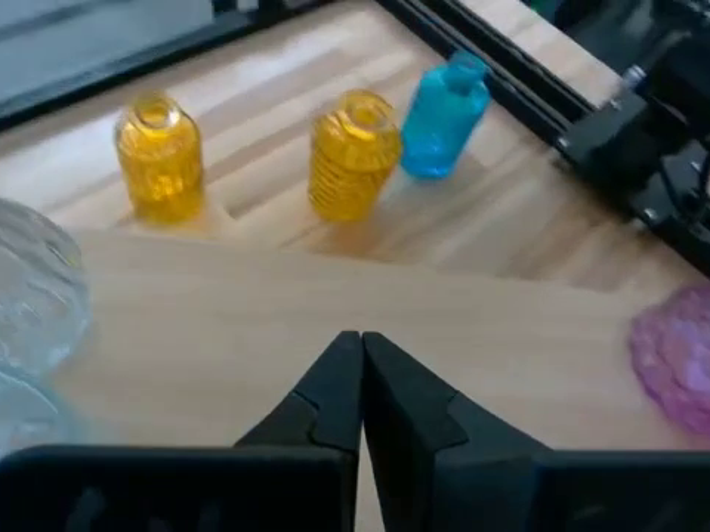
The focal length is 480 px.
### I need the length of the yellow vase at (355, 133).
It's 10.6 centimetres long.

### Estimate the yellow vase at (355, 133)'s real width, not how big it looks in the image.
Close to 6.6 centimetres.

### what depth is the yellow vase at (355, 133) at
Approximately 35.0 centimetres.

